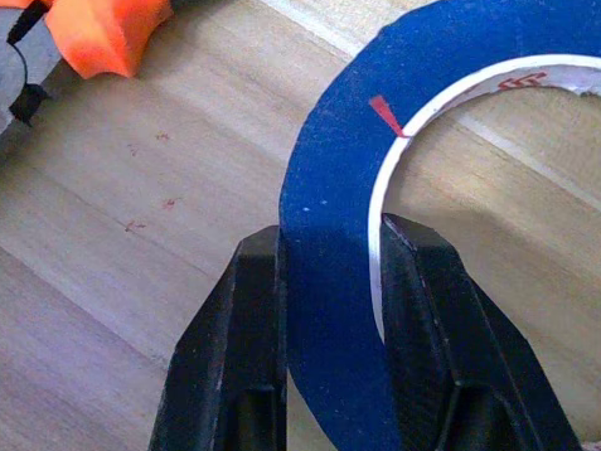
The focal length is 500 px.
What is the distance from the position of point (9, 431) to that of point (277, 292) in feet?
0.240

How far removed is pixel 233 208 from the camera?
0.362ft

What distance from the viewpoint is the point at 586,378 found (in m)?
0.107

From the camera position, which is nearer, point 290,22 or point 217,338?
point 217,338

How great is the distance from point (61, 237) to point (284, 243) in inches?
2.03

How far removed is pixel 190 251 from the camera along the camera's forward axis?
0.359 ft

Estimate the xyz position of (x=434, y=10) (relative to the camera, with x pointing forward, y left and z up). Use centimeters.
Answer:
(10.1, -2.7, 4.4)

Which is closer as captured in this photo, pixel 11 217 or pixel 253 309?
pixel 253 309

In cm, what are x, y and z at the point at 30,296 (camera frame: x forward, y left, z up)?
(10.7, 5.9, -1.6)

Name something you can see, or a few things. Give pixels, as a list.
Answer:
- tape (452, 233)

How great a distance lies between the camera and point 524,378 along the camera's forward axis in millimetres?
65

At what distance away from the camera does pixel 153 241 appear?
10.9 cm

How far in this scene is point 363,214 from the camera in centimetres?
9.9

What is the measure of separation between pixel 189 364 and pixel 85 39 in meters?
0.071

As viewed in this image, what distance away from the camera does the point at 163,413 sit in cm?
6.1

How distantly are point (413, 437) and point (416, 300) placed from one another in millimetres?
20

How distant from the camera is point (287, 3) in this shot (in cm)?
11.6
